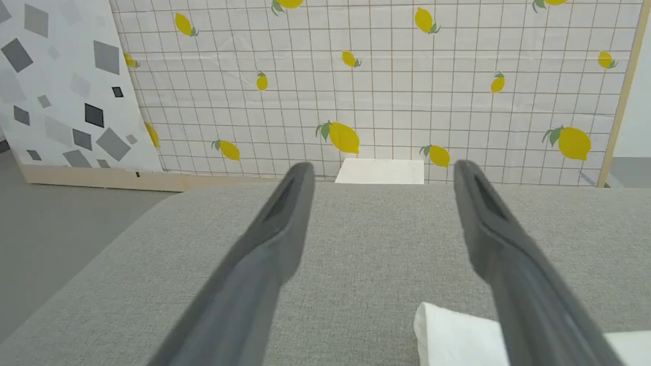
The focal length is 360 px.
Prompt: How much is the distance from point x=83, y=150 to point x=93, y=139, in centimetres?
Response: It's about 6.3 cm.

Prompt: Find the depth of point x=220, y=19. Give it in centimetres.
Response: 89.8 cm from the camera.

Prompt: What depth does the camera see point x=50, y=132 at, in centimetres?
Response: Somewhere near 122.2 cm.

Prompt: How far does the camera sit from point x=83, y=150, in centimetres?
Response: It's about 122.6 cm away.

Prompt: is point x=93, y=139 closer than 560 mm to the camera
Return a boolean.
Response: false

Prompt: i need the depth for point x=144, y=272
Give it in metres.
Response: It's about 0.360 m away.

